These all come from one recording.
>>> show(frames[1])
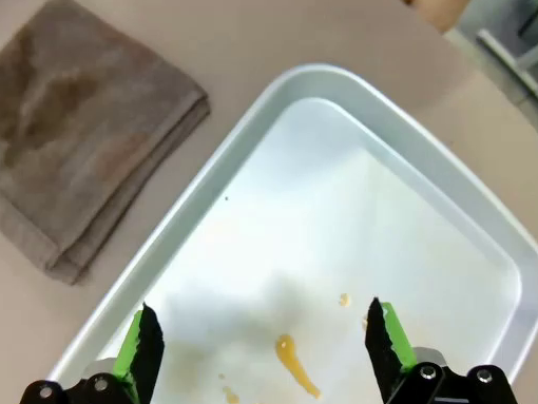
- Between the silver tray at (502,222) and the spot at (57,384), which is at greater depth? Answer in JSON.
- {"result": "silver tray at (502,222)"}
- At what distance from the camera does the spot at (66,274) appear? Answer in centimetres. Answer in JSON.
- {"result_cm": 23.3}
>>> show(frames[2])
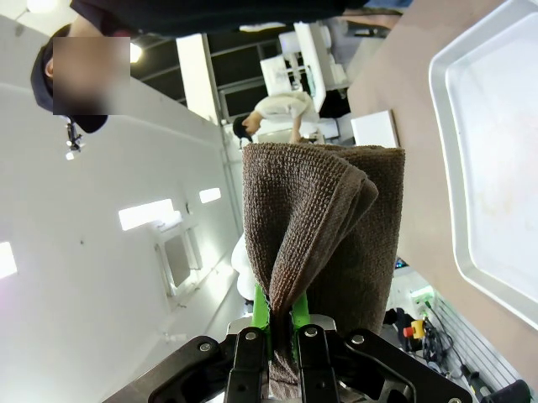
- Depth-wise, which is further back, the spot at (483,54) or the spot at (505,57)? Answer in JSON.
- {"result": "spot at (483,54)"}
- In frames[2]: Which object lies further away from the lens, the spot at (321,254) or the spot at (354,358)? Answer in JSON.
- {"result": "spot at (321,254)"}
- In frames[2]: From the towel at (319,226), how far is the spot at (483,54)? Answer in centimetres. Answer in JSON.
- {"result_cm": 38.2}
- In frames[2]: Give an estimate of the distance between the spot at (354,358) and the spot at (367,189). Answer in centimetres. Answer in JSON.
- {"result_cm": 6.8}
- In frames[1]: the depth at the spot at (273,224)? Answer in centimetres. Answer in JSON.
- {"result_cm": 24.6}
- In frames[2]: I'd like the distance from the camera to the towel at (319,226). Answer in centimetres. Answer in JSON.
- {"result_cm": 11.7}
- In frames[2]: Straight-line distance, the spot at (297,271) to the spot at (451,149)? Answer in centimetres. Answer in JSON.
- {"result_cm": 42.6}
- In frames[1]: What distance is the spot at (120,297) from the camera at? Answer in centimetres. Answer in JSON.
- {"result_cm": 23.1}
